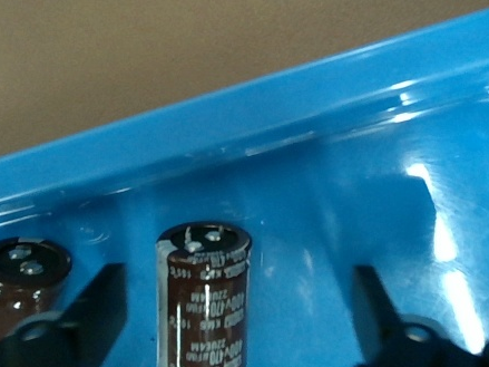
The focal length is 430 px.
gripper to the capacitor at pixel (202, 256) move?? left right up down fwd back
Answer: Left 0.8 centimetres, up 2.9 centimetres, back 3.7 centimetres
